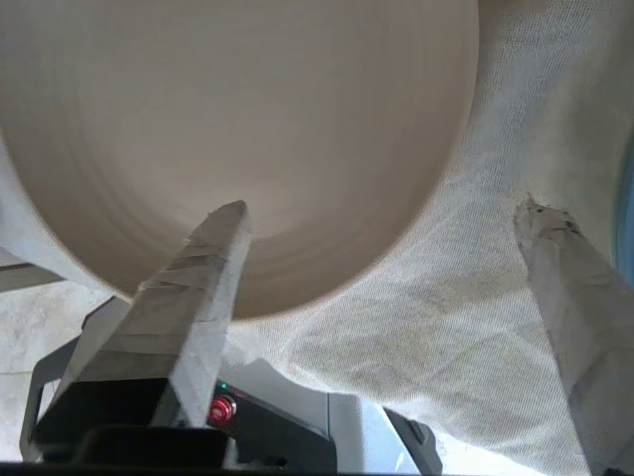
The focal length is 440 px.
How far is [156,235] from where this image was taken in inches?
7.85

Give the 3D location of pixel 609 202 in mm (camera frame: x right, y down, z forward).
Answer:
(95, -12, 135)

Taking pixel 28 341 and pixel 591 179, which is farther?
pixel 28 341

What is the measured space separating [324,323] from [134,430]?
0.141m

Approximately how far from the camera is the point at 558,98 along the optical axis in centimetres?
13.1

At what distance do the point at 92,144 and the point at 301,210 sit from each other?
0.328 feet

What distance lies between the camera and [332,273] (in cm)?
16.4

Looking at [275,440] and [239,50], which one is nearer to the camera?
[239,50]

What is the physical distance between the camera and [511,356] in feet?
0.557

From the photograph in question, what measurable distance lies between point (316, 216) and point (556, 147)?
0.282 feet

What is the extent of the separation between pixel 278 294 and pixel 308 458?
14.92 inches

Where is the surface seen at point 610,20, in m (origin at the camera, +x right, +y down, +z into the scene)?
(0.083, -0.062, 0.118)

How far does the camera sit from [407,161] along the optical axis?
149 mm

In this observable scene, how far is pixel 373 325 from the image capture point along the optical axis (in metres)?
0.194

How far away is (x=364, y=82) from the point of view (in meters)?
0.155

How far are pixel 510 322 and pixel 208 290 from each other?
12.3cm

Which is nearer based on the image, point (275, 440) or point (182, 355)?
point (182, 355)

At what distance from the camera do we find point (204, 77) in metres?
0.178

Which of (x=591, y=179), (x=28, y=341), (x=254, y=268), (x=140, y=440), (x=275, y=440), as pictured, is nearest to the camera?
(x=140, y=440)

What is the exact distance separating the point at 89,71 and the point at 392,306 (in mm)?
163

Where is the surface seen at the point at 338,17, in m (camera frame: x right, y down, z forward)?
(0.008, -0.078, 0.156)

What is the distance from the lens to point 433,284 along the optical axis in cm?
17.9

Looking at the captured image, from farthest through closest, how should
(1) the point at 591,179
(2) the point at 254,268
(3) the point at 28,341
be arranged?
(3) the point at 28,341, (2) the point at 254,268, (1) the point at 591,179
